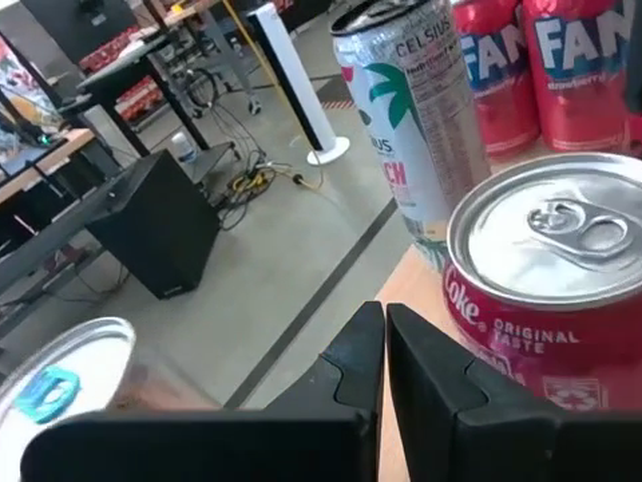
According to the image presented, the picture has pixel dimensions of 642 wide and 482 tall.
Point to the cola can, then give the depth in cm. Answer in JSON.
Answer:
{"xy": [582, 295], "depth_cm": 9.0}

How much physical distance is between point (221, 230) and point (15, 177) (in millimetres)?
1043

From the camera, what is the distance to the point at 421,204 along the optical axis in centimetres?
23.4

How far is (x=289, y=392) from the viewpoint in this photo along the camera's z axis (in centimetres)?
6.3

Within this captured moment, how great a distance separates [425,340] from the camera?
0.080 meters

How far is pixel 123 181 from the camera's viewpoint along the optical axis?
232.2cm

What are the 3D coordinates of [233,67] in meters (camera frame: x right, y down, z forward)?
(-0.765, -1.523, 3.857)

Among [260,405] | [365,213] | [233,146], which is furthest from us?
[233,146]

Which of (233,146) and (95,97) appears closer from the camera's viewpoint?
(95,97)

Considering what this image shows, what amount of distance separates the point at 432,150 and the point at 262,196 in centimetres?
260.2

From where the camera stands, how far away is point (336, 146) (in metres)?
2.746

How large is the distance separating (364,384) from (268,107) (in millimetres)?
4116

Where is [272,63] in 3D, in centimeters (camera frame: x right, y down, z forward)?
(-26.5, -97.3, 240.0)

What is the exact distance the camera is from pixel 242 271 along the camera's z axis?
7.417ft

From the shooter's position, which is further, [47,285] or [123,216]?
[47,285]

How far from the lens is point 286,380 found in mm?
1608

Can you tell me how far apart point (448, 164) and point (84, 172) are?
2.762 meters

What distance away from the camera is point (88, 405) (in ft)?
0.374
